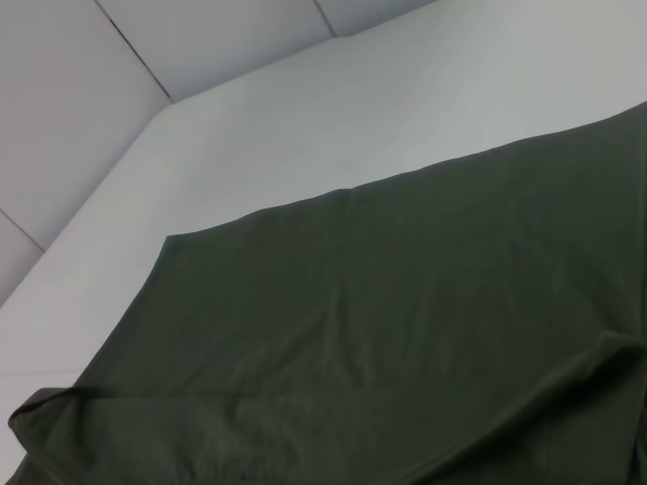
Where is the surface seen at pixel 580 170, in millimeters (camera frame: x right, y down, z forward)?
(183, -52, 470)

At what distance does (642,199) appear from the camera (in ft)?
1.379

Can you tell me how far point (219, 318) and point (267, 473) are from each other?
0.192 metres

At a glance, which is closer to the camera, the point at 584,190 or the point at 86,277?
the point at 584,190

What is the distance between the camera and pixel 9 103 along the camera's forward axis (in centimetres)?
95.8

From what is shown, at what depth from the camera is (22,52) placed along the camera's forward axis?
0.978 meters

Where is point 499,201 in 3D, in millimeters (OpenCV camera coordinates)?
(132, -31, 492)

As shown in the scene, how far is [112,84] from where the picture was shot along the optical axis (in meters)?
1.101

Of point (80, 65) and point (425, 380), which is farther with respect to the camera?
point (80, 65)

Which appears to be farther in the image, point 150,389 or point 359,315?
point 150,389

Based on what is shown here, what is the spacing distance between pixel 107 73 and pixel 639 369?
0.982 meters

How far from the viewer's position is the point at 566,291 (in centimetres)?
39.5

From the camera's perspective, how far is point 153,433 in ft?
1.667

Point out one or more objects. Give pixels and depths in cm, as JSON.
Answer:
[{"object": "bench", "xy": [331, 102], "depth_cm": 80.9}, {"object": "pale grey wall", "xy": [71, 80], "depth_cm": 104.0}]

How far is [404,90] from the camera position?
723 millimetres

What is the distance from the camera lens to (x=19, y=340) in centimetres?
78.9

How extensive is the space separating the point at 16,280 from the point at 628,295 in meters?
0.843

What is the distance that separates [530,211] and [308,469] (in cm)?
23.3
